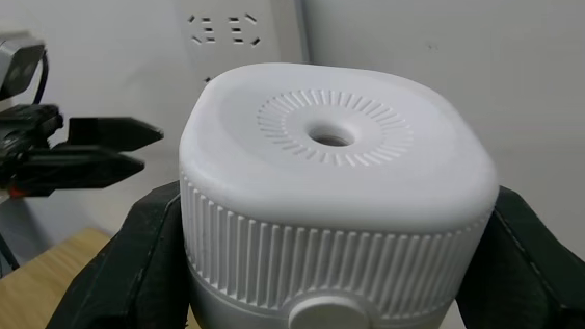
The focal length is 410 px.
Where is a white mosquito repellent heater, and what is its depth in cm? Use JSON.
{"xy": [339, 188], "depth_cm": 6.1}
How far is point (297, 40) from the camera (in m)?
0.224
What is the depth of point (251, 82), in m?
0.091
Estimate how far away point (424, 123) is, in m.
0.082
